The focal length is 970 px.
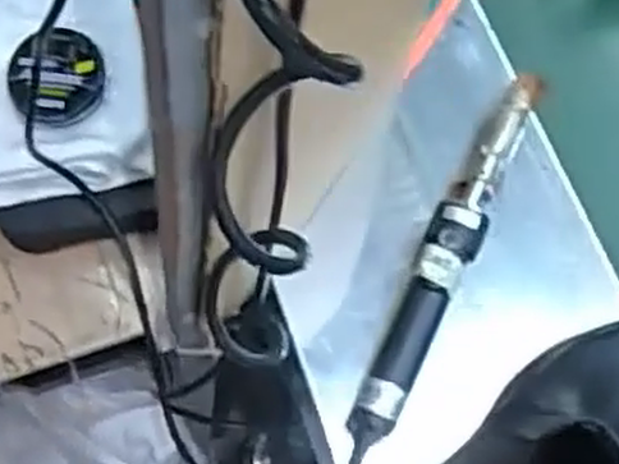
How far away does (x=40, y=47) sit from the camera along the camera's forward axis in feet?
2.186

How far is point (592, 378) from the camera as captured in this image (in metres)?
0.589

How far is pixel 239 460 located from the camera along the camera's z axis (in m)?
1.113

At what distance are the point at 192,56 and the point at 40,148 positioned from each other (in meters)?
0.363

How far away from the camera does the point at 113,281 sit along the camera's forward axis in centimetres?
73.8

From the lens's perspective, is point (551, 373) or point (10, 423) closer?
point (551, 373)

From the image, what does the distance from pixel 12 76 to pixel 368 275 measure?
0.311m

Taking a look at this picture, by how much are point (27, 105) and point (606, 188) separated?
516mm

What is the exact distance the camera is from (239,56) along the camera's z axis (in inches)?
13.87

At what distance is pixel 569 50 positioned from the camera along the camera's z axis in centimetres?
94.0

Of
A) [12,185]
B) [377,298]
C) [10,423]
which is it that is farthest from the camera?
[10,423]

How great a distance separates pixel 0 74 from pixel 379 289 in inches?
13.05

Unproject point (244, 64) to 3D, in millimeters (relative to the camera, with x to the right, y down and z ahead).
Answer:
(-24, -62, 358)

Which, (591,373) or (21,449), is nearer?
(591,373)

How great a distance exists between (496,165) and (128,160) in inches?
10.21

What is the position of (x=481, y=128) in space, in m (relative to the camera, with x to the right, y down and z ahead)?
(0.126, -0.077, 0.730)

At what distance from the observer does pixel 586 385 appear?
23.00 inches

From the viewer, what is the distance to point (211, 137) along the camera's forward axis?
0.385 meters

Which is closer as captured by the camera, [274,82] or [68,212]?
[274,82]

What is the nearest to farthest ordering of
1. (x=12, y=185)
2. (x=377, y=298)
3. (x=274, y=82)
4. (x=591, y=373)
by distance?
(x=274, y=82) < (x=591, y=373) < (x=12, y=185) < (x=377, y=298)

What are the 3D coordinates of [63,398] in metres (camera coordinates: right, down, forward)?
(-0.251, 0.170, 0.977)

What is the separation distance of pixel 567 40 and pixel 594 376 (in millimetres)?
480

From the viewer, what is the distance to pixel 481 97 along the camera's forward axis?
28.82 inches
